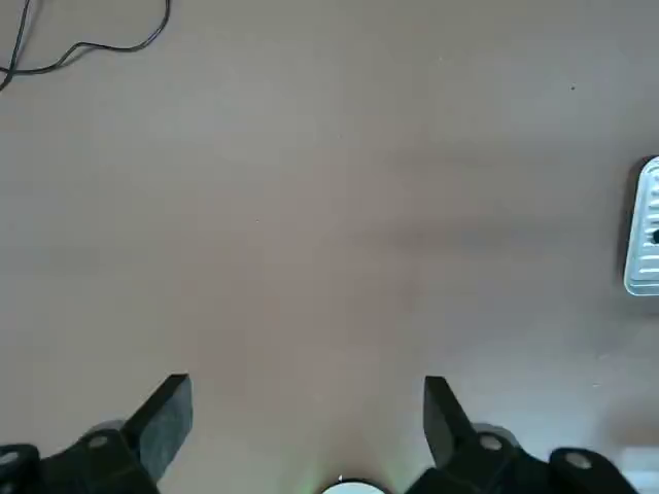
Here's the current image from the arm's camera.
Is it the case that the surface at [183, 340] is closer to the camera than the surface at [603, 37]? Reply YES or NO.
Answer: NO
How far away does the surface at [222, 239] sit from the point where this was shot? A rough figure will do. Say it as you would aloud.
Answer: Fifty-nine centimetres
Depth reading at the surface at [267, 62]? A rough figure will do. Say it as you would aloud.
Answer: Fifty-one centimetres
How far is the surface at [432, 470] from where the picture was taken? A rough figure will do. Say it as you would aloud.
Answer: Eight centimetres
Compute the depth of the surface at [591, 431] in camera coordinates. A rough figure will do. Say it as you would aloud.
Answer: Sixty-five centimetres
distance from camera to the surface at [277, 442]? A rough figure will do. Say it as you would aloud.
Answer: Sixty-nine centimetres
